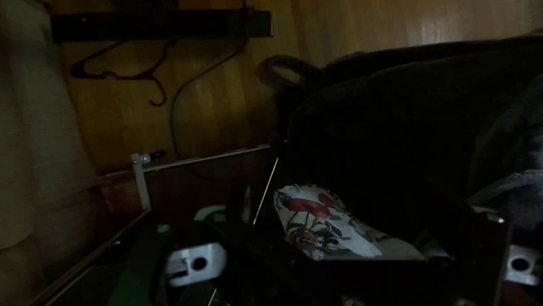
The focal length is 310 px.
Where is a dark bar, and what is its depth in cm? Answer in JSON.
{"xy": [204, 25], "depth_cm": 90.4}
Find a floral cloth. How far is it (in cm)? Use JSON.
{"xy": [311, 213], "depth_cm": 40.1}
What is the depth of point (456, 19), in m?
1.116
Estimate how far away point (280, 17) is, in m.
1.049
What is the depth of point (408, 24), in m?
1.098
